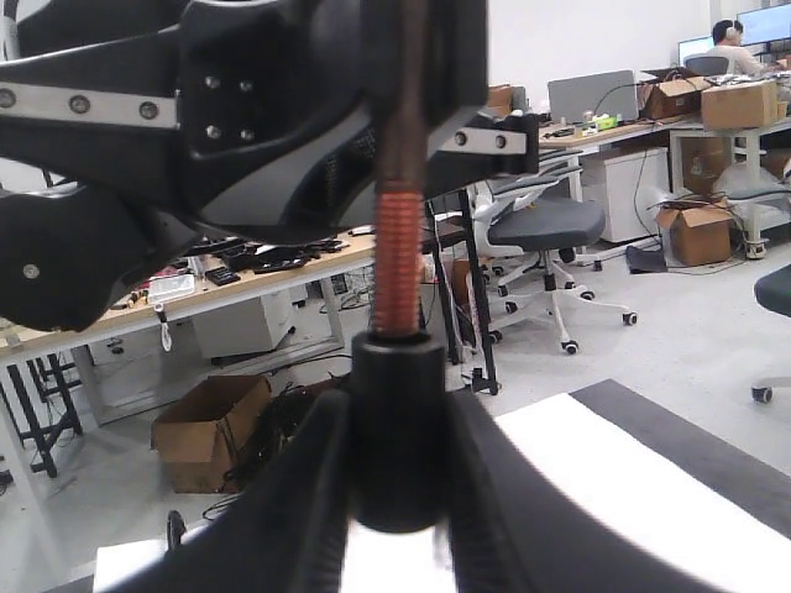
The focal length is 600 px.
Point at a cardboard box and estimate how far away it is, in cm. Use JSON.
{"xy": [202, 435], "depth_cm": 192.7}
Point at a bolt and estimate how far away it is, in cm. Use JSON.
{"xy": [150, 111], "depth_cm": 15.6}
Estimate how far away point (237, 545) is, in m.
0.068
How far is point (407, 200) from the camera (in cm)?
10.5
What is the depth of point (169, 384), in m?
2.881
